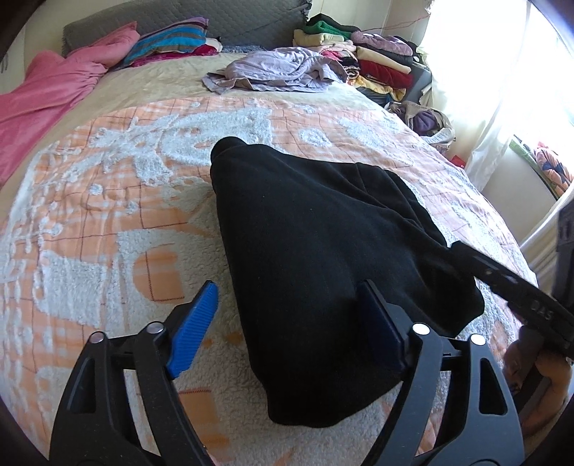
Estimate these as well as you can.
[request] Guess how far the point at <439, 74> is from the lens.
[reply] 1.122 metres.
[request] is the point at <285, 372> nearer to camera compared to the point at <432, 143>
[reply] Yes.
[request] Depth estimate for the point at <256, 46>, please.
[reply] 1.281 metres.
[request] How far back from the lens is the point at <447, 115>?
[reply] 1.204 metres.
[request] How far is the point at <285, 372> from the point at <384, 76>?
[reply] 1.822 metres.
[request] How far does the camera sit from the point at <384, 76>?
[reply] 1.243 metres.
[request] I'd like to know the distance between the point at <447, 115> and the point at <439, 74>.
[reply] 0.375 metres.
[request] I'd like the distance from the camera to the point at <281, 243>.
[reply] 0.129 metres.
